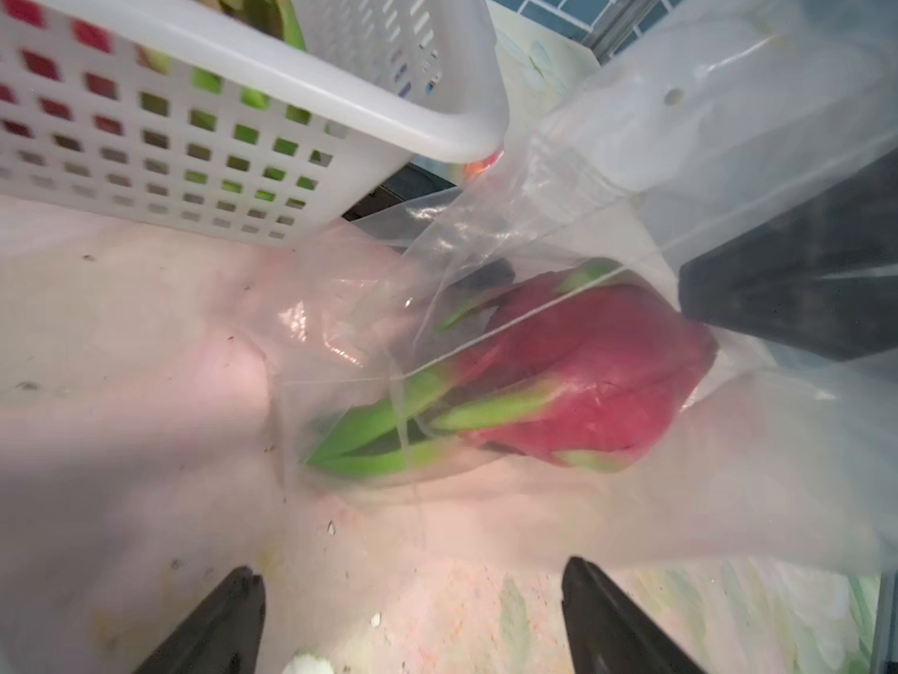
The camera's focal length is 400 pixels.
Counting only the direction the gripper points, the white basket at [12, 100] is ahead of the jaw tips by 5.1 cm.
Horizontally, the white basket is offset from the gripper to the left.
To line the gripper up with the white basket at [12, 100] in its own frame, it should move 9.9 cm left and 9.4 cm up.
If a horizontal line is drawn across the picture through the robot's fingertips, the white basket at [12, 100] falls above it.
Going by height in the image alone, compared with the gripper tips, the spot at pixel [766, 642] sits lower.
